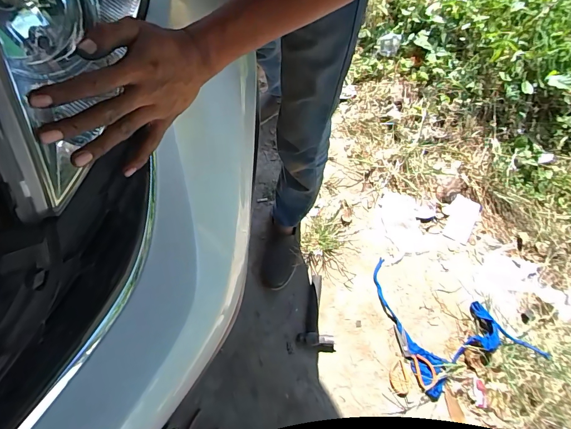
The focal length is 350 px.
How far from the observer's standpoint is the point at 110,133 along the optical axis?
33.1 centimetres

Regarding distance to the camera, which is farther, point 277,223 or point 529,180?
point 529,180

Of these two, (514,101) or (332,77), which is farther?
(514,101)

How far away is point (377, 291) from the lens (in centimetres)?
108.2

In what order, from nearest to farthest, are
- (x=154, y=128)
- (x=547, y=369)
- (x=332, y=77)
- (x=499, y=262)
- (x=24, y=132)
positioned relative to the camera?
(x=24, y=132) < (x=154, y=128) < (x=332, y=77) < (x=547, y=369) < (x=499, y=262)

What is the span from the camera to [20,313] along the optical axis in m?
0.315

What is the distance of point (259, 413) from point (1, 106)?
934mm

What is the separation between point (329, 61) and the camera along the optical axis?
544 millimetres

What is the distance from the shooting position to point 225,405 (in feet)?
3.201

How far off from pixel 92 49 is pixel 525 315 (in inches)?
50.01

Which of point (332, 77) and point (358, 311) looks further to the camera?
point (358, 311)

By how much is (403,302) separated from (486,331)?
241 millimetres

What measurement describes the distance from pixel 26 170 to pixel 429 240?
114.1 centimetres

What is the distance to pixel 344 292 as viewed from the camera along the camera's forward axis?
109.1 cm

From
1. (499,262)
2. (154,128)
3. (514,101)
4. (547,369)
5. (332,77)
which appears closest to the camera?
(154,128)

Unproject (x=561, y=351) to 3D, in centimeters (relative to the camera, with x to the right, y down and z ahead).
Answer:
(80.7, 40.1, 101.4)

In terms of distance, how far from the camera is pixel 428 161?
1.295 metres

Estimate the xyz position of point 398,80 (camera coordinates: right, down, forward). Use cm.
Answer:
(43.7, -51.9, 134.6)

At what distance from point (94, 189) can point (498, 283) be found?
1.178m

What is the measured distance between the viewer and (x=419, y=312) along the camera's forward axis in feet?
3.521

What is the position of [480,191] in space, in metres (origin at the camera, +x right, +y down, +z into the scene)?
(0.692, -0.080, 1.235)

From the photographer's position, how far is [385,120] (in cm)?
129.6

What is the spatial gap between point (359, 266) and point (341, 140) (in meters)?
0.460
